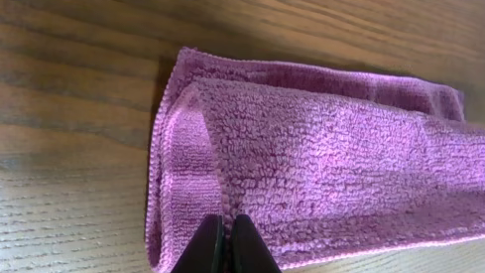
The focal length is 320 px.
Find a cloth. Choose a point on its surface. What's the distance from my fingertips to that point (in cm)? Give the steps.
Where the fingertips would meet: pixel (221, 231), depth: about 9.5 cm
Cloth: pixel (339, 154), depth: about 16.9 cm
Ahead = object depth - fingertip depth = 16.9 - 9.5 = 7.4 cm
Right of the fingertips: about 6.1 cm
Down from the fingertips: about -1.4 cm
Straight-line distance = sqrt(ahead^2 + right^2 + down^2) = sqrt(7.4^2 + 6.1^2 + (-1.4)^2) = 9.7 cm
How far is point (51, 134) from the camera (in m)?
0.137
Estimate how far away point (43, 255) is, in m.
0.140
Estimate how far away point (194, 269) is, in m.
0.062
